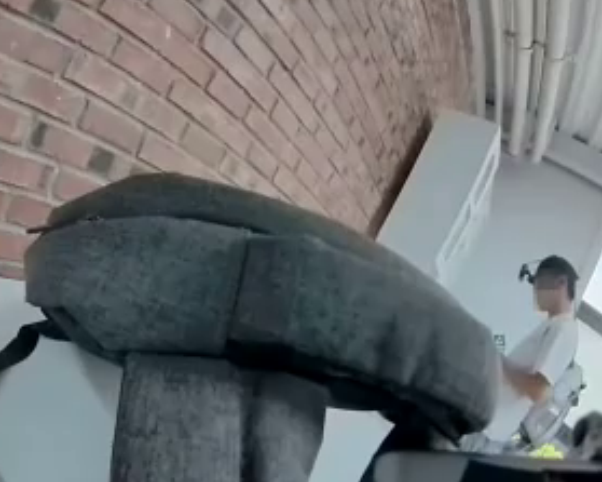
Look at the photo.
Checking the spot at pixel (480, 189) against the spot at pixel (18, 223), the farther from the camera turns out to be the spot at pixel (480, 189).
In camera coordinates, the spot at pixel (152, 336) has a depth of 79 mm.
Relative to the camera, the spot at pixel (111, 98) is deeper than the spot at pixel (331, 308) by 401 mm.
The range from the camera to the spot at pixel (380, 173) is 1411 mm.
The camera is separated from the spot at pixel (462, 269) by 2380 mm.
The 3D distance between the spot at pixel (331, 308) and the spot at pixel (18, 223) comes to 543 mm.
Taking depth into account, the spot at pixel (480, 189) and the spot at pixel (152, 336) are 1669 mm apart.
